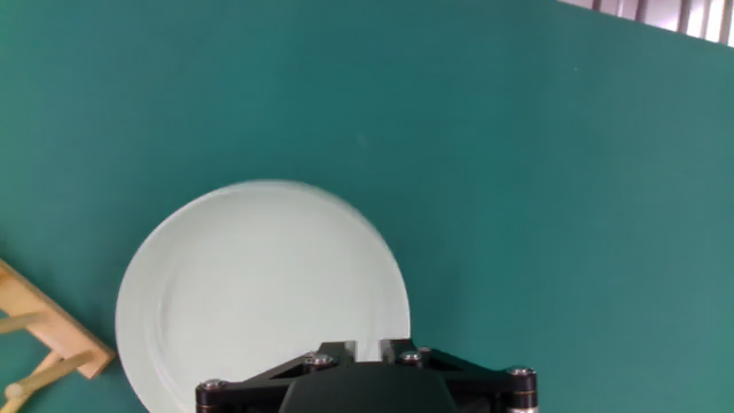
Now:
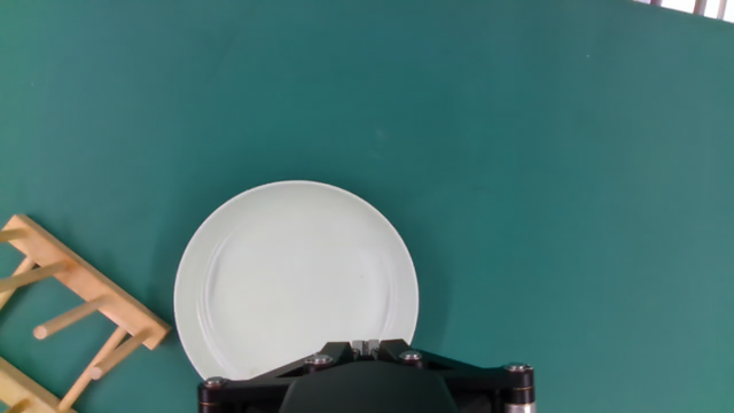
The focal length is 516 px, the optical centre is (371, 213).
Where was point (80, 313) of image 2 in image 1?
[2, 328]
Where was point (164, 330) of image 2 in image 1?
[106, 356]
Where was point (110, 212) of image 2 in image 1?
[52, 218]
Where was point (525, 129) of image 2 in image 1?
[514, 134]
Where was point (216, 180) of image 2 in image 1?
[176, 183]
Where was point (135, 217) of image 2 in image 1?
[81, 223]
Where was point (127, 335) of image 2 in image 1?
[61, 359]
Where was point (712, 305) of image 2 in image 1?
[719, 326]
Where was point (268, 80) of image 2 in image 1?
[240, 77]
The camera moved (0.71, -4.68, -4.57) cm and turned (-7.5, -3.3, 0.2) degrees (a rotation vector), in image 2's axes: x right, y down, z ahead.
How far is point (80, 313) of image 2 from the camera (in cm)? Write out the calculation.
Same point in image 1: (2, 328)
Lens distortion: small
Corrected for the turn = (2, 328) rotated by (7.5, 3.3, -0.2) degrees = (52, 257)
Parallax in y = 257 - 313 = -56 px
Pixels from centre = 257 - 213 = 44 px
Depth = (focal length · move down - pixels from centre · move ahead) / parallax = (516 · (-4.68) - 44 · (-4.57)) / (-56) = (-2414.88 - (-201.08)) / (-56) = -2213.8 / (-56) = 39.5 cm
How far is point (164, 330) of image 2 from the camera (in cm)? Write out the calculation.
Same point in image 1: (106, 356)
Lens distortion: small
Corrected for the turn = (106, 356) rotated by (7.5, 3.3, -0.2) degrees = (149, 283)
Parallax in y = 283 - 330 = -47 px
Pixels from centre = 283 - 213 = 70 px
Depth = (focal length · move down - pixels from centre · move ahead) / parallax = (516 · (-4.68) - 70 · (-4.57)) / (-47) = (-2414.88 - (-319.9)) / (-47) = -2094.98 / (-47) = 44.6 cm
